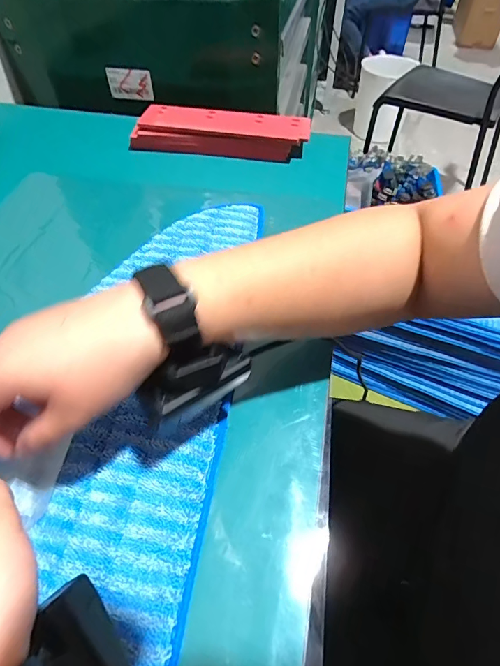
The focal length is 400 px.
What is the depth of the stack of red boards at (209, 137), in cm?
57.5
